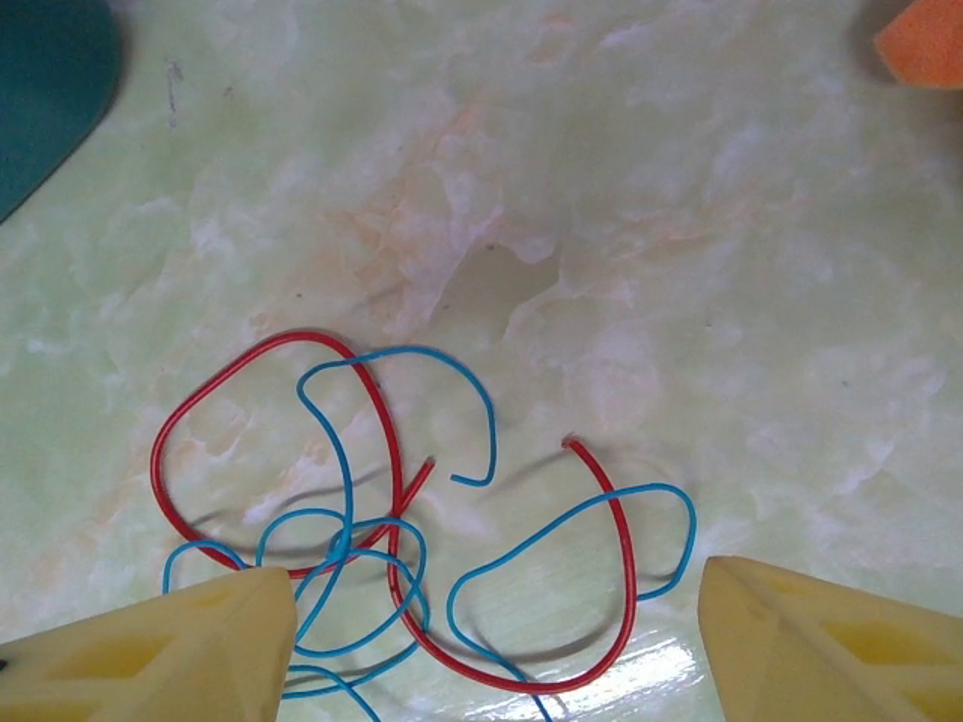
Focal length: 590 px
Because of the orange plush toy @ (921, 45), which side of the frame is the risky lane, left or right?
right
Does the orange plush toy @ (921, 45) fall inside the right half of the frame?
yes
